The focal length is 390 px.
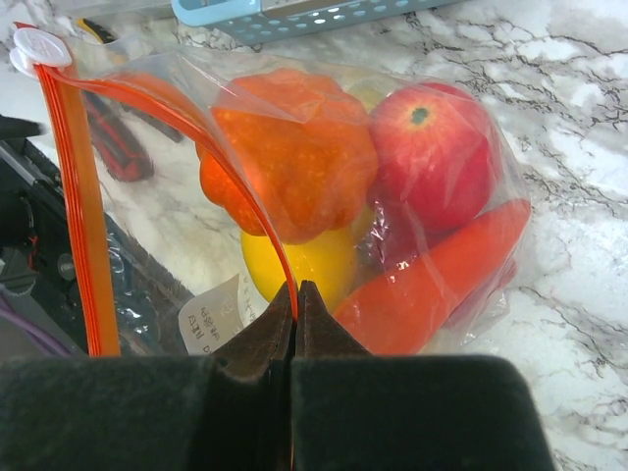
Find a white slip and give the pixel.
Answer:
(211, 318)

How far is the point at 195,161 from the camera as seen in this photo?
0.357 metres

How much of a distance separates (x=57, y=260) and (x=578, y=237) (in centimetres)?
50.2

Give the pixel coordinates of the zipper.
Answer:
[78, 196]

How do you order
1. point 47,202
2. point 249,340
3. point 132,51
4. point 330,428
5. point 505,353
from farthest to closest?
point 47,202 → point 132,51 → point 505,353 → point 249,340 → point 330,428

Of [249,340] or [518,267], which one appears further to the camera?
[518,267]

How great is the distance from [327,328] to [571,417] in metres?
0.278

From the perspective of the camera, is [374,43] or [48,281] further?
[48,281]

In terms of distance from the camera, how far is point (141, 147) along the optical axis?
375 millimetres

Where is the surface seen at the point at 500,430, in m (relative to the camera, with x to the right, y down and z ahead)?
(0.014, 0.015, 0.030)

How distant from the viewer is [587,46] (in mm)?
246

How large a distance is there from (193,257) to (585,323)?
1.071 feet

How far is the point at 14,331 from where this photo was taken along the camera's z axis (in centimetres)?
46.6

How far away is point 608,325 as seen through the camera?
261mm

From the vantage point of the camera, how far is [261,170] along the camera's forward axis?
0.503 feet

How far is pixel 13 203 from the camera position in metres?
0.416

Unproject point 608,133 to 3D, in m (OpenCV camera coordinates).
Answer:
(0.190, -0.067, 0.248)

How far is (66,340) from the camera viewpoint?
0.443m

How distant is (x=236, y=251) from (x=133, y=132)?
15.9 centimetres
